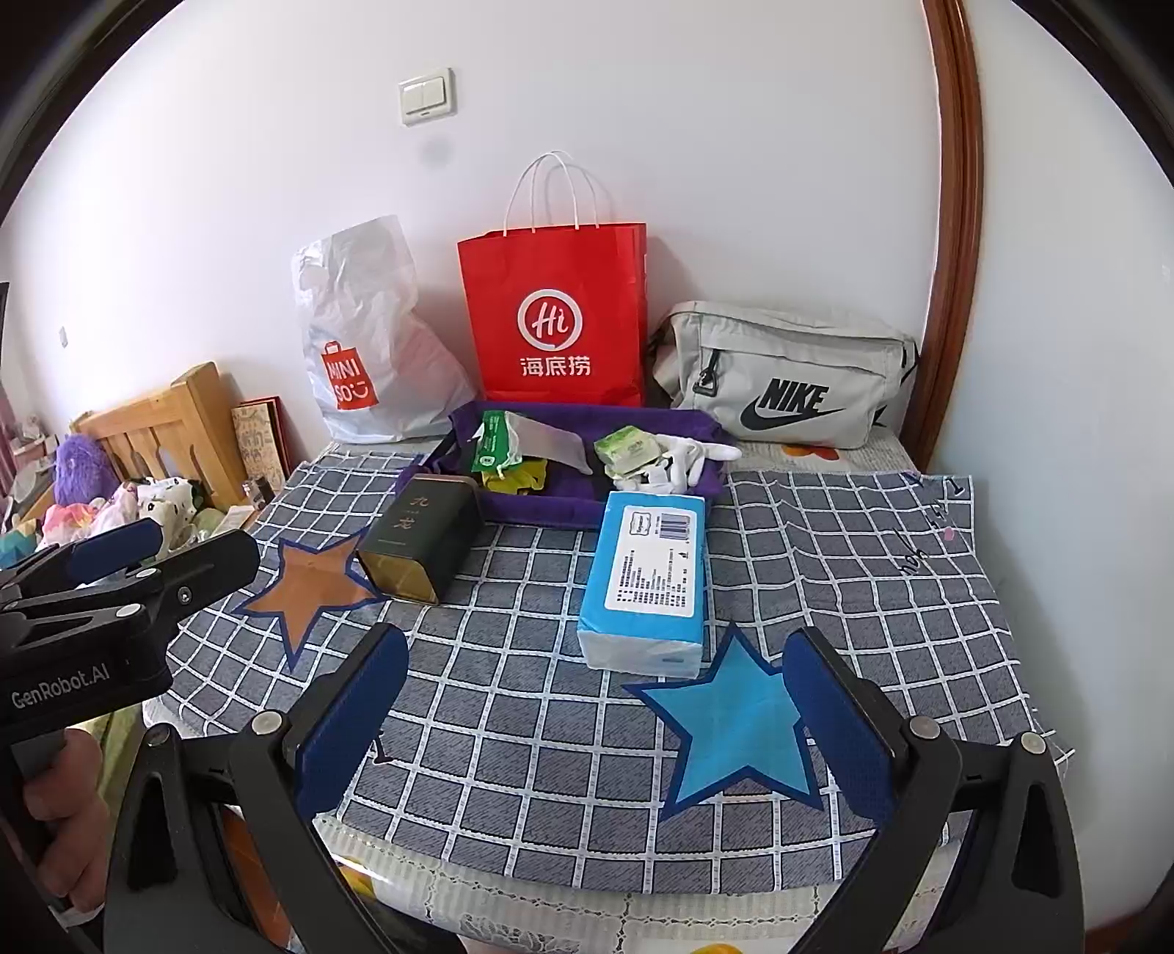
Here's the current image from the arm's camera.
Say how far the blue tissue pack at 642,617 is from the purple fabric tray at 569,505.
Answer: 6.6 in
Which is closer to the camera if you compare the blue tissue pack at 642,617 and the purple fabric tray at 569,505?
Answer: the blue tissue pack
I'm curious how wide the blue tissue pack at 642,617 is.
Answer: 3.5 in
